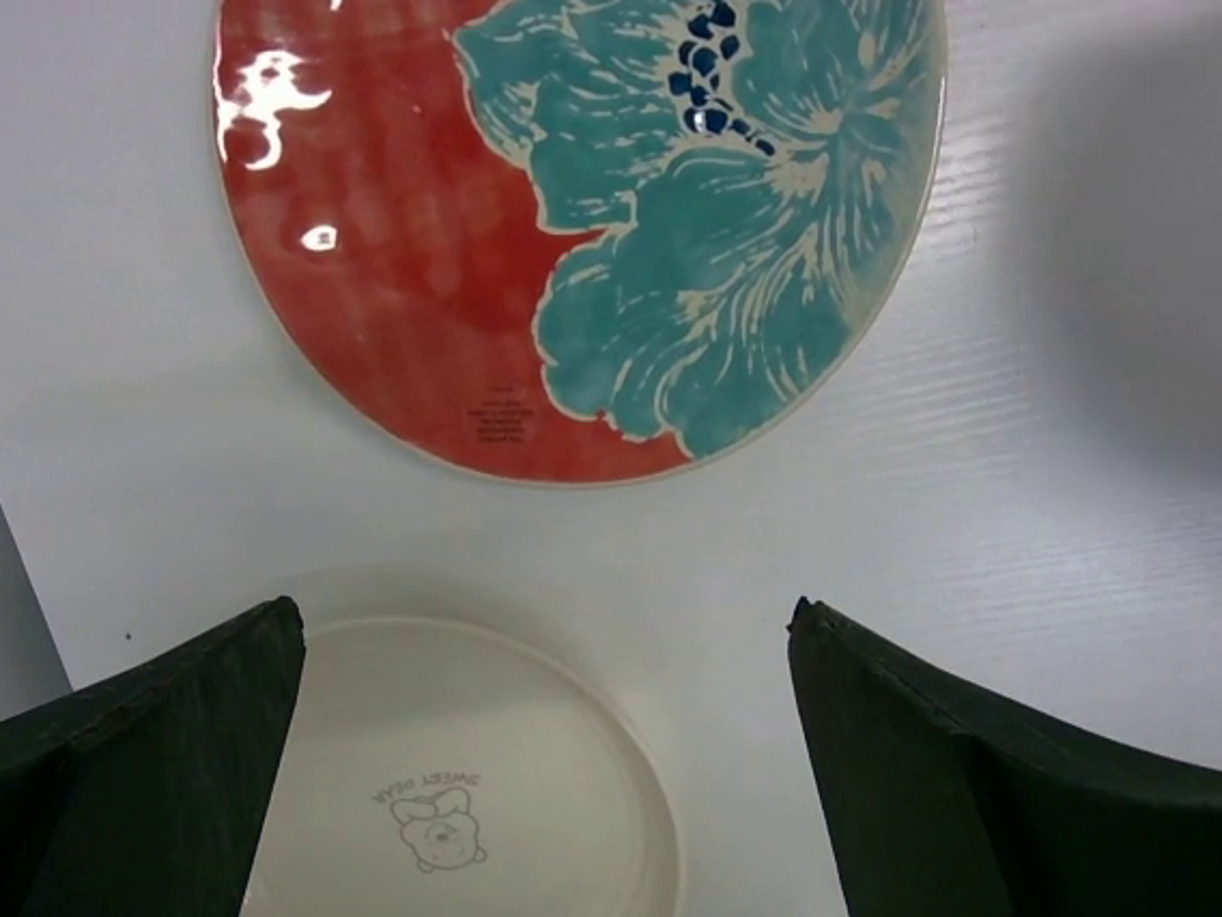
Q: if the fingers only open to 0.043m, is the bear drawing too wide for them?
A) No
B) Yes
A: A
Q: Direction in the image for moving the bear drawing to the plate at pixel 575,237? Select up or down.
A) down
B) up
A: B
